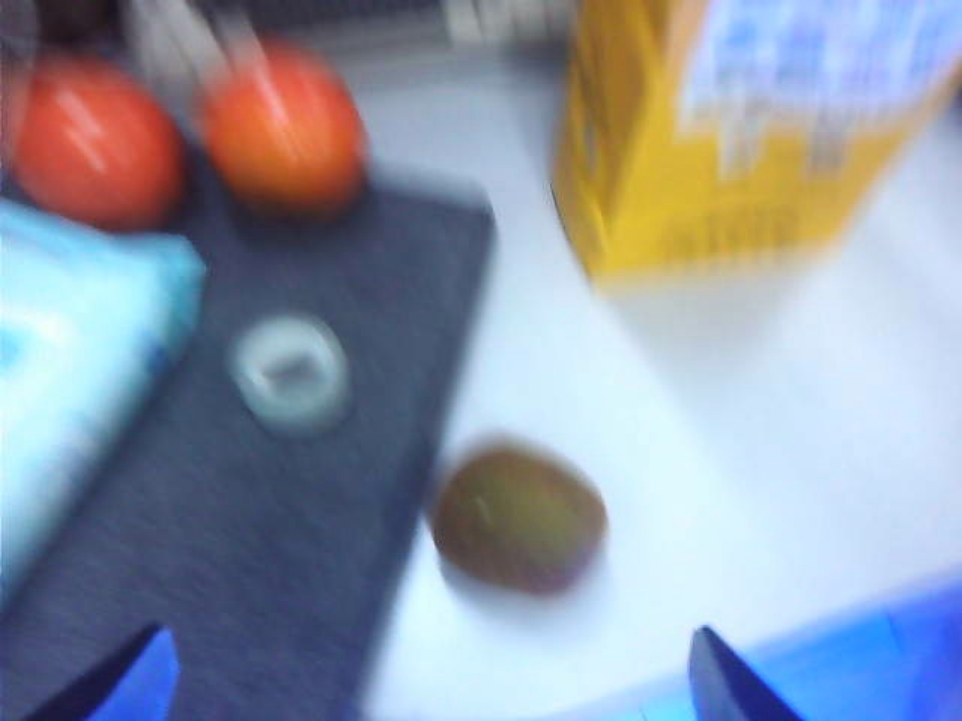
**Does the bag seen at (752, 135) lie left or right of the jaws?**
right

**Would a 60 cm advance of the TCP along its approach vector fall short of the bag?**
no

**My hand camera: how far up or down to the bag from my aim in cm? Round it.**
up 2 cm

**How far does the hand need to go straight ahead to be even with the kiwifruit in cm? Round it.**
~13 cm

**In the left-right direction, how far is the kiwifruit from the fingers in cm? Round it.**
right 2 cm

